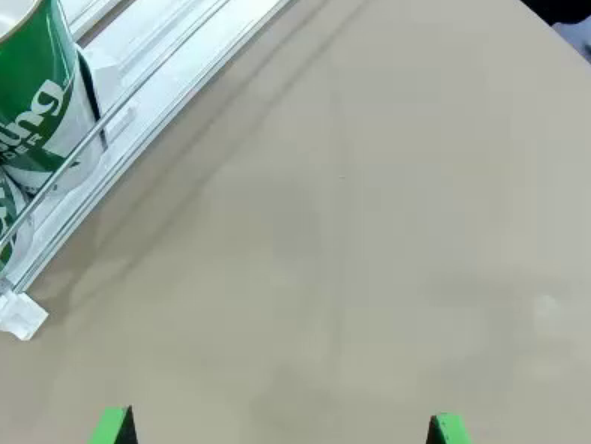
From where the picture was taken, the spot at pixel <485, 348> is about 28.4cm away.
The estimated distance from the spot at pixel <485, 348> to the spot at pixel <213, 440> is 15.6cm.
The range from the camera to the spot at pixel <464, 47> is 33.1cm.
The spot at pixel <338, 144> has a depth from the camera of 29.5cm.
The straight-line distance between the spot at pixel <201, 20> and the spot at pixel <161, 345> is 18.0cm.
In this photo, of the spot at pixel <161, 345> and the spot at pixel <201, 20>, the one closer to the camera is the spot at pixel <161, 345>.
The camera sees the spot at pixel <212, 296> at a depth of 26.3cm.
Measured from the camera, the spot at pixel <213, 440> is 24.6cm away.
